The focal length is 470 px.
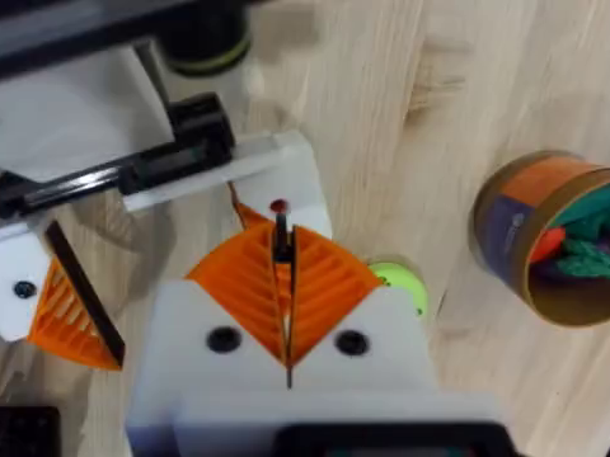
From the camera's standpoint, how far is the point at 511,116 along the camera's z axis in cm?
43.3

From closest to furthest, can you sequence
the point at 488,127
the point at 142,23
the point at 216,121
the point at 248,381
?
the point at 142,23 → the point at 248,381 → the point at 216,121 → the point at 488,127

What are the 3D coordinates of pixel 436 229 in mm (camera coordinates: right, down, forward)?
(128, 1, 463)

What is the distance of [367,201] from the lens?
43.5cm

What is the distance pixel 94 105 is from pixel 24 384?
1.365ft

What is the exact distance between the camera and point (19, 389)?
43.7 centimetres

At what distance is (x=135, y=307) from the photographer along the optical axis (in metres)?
0.428

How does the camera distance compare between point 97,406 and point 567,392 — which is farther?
point 567,392

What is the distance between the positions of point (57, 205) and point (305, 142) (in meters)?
0.113

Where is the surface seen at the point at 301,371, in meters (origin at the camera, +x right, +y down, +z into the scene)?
(-0.001, 0.041, 0.133)

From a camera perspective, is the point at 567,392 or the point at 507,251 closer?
the point at 507,251

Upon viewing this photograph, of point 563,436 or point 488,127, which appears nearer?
point 488,127

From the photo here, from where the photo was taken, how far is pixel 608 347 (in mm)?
584

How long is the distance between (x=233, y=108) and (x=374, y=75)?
121 mm

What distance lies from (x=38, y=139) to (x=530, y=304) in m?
0.377

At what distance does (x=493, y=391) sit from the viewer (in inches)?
22.53

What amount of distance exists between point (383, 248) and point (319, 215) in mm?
239

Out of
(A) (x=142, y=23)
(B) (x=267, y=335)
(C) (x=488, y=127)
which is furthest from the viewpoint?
(C) (x=488, y=127)

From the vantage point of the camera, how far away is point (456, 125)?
424mm

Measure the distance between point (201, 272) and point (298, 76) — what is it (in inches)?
9.99

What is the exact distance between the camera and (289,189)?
220 mm

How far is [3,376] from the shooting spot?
426mm

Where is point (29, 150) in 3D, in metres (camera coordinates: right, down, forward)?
(-0.086, -0.025, 0.141)
